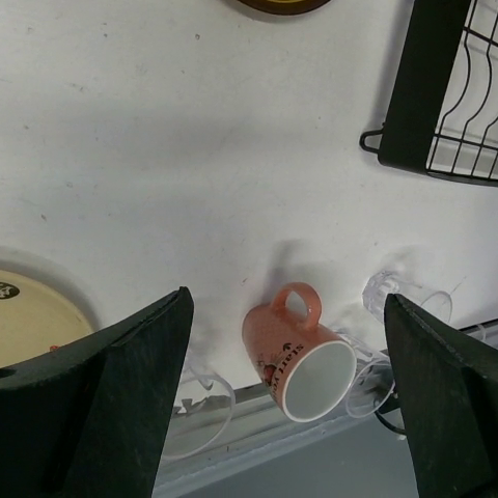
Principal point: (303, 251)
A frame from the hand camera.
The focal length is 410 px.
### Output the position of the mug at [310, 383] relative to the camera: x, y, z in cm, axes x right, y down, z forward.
(0.6, 10.4, 32.2)

